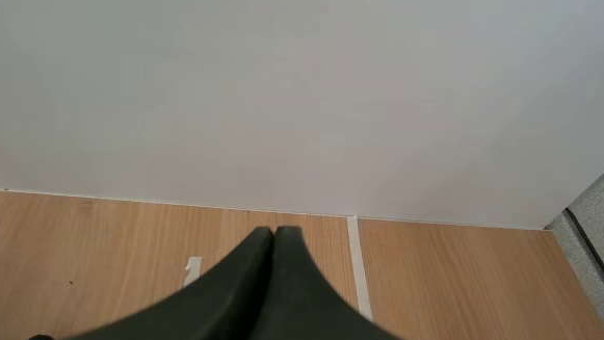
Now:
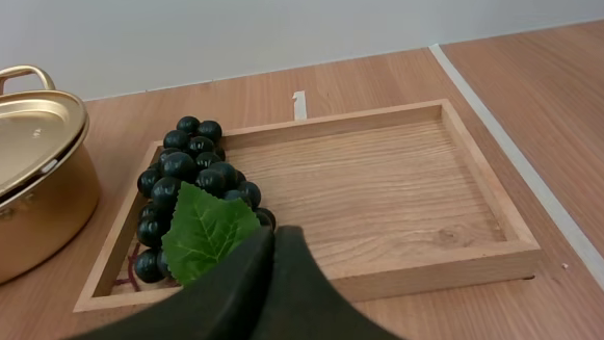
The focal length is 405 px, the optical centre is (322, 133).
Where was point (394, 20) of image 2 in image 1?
[320, 191]
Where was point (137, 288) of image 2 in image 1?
out of view
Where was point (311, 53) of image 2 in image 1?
[222, 198]
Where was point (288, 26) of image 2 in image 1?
[202, 174]
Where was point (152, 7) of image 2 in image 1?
[31, 124]
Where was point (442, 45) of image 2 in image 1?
[360, 219]
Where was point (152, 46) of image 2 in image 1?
[23, 156]
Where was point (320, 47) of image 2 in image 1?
[234, 195]
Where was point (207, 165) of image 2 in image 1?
out of view
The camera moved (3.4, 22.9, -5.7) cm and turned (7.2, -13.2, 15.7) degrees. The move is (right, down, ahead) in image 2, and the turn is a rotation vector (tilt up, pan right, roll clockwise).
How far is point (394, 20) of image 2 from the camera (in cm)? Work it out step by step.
In image 1: (320, 191)
Lens distortion: small
Without the rotation = (320, 191) rotated by (-7.2, 13.2, -15.7) degrees = (439, 231)
Shift in y = 231 - 20 = 211 px
Pixels from centre = 231 - 133 = 98 px
Depth = (focal length * move down - pixels from centre * move ahead) / shift = (405 * 22.9 - 98 * (-5.7)) / 211 = (9274.5 - (-558.6)) / 211 = 9833.1 / 211 = 46.6 cm
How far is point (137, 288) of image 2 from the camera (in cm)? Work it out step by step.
In image 1: out of view, so can't triangulate
Depth by eye ≈ 24.8 cm
